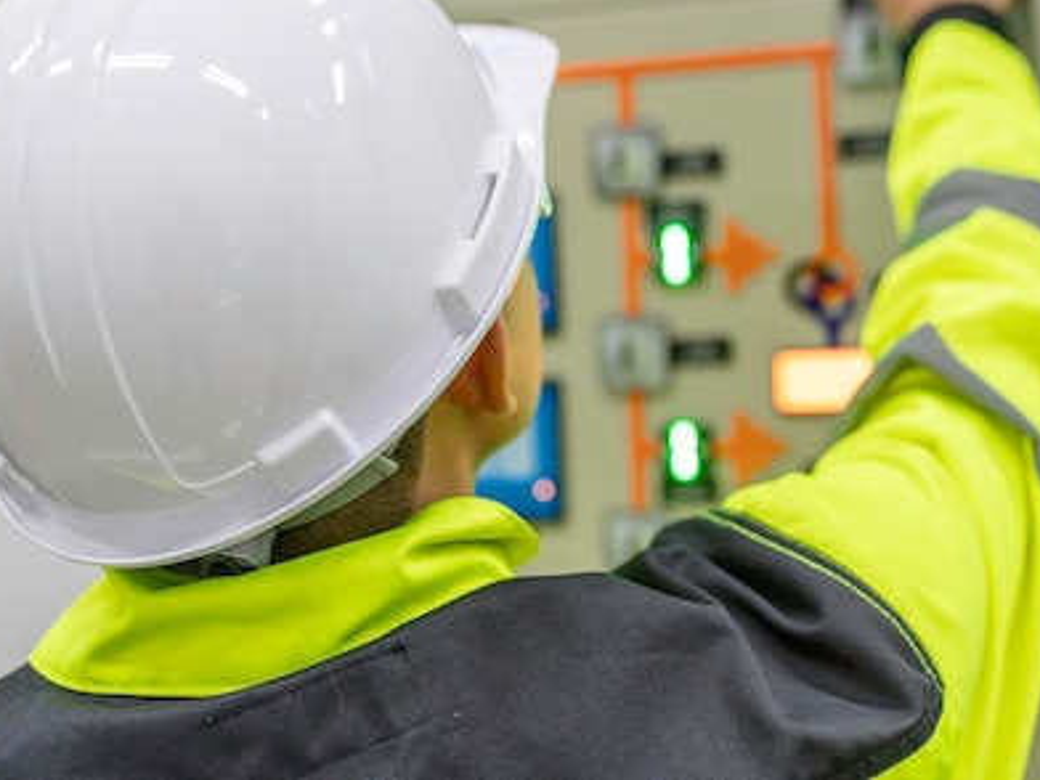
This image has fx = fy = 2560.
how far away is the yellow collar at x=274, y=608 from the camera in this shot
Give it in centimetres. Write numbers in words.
ninety-seven centimetres
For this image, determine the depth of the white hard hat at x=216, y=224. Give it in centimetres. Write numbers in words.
ninety-four centimetres
